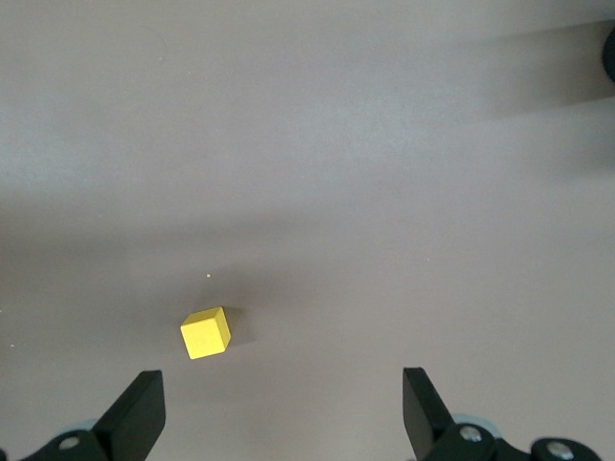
<question>Find the distance between the yellow block at pixel [204, 333] and the camera. Use centimetres. Roughly is fine. Spell it out.</question>
<answer>fifty-three centimetres</answer>
<question>Quick one: depth of pixel [348, 372]? Use centimetres. Roughly is fine. Spell it out.</question>
<answer>fifty-nine centimetres</answer>
<question>Guess how far pixel [436, 258] is from the lens. Use centimetres. Roughly is fine. Spell it out.</question>
<answer>fifty-seven centimetres</answer>
<question>Tell me the distance from the camera to pixel [143, 54]. Use centimetres. Roughly is fine. Spell it out.</question>
<answer>fifty-three centimetres</answer>
<question>What's the camera depth reading for pixel [608, 142]? Use centimetres. Roughly is fine. Spell it out.</question>
<answer>fifty-four centimetres</answer>
<question>Where along the depth axis is pixel [560, 161], counting from the camera? Use centimetres. Roughly is fine. Spell it out.</question>
<answer>fifty-four centimetres</answer>
<question>what depth is pixel [467, 145] at
Use centimetres. Roughly is fine. Spell it out.</question>
<answer>fifty-four centimetres</answer>
<question>What depth would a depth sensor at the camera report for pixel [334, 58]? Use centimetres. Roughly is fine. Spell it out.</question>
<answer>fifty-three centimetres</answer>
